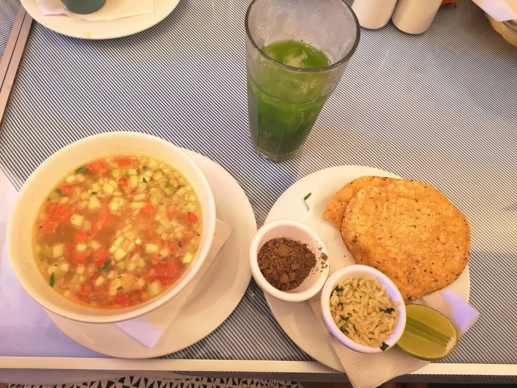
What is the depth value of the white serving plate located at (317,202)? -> I'd say 16.6 inches.
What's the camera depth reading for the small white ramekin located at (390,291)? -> That's 14.5 inches.
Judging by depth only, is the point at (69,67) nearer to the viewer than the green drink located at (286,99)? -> No.
